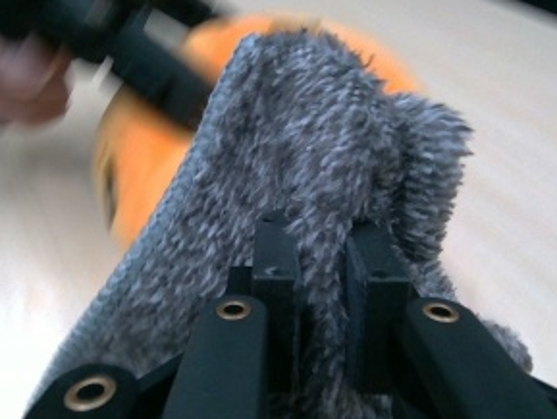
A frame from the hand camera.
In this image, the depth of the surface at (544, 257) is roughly 222 mm.
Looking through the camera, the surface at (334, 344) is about 80 mm away.
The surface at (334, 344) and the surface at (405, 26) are 422 mm apart.
